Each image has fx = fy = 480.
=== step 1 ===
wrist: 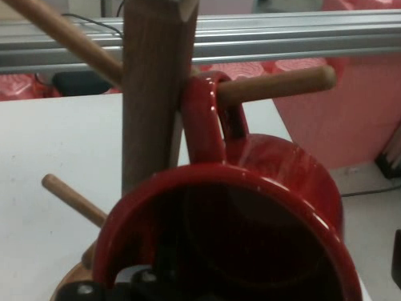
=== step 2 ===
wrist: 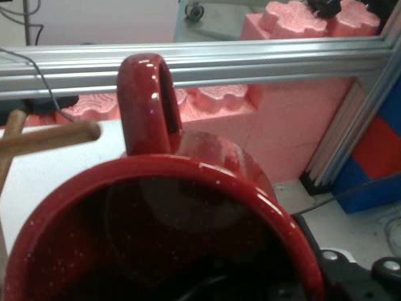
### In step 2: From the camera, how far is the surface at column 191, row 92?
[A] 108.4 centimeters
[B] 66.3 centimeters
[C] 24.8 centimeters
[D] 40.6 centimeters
A

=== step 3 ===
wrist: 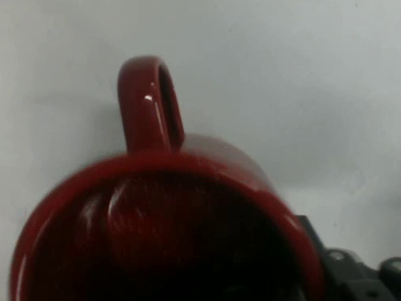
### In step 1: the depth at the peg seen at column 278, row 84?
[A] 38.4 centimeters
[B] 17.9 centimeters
B

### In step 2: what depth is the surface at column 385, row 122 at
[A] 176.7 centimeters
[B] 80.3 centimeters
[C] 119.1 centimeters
C

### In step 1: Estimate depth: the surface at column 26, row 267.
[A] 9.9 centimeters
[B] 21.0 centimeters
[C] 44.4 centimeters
C

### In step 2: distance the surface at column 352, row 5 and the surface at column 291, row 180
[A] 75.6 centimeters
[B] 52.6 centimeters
B

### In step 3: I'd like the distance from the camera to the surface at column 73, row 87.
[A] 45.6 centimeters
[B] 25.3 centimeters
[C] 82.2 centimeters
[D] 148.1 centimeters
B

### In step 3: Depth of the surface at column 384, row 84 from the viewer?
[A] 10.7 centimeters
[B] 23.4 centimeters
B

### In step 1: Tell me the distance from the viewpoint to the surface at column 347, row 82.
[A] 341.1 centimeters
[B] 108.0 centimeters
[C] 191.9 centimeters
B

